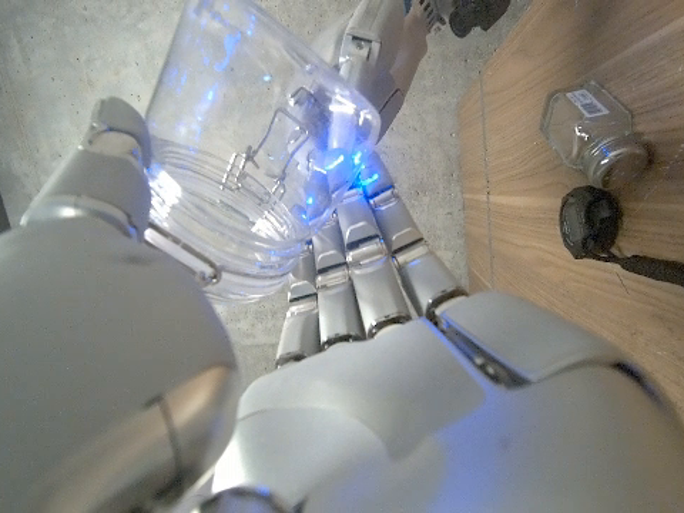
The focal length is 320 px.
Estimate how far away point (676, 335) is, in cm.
22.5
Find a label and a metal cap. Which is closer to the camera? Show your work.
Label: at (580, 97), depth ≈ 26.6 cm
Metal cap: at (614, 157), depth ≈ 23.0 cm
Compare the depths: 23.0 < 26.6
Answer: metal cap
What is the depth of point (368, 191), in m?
0.14
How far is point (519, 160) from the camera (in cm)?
46.2
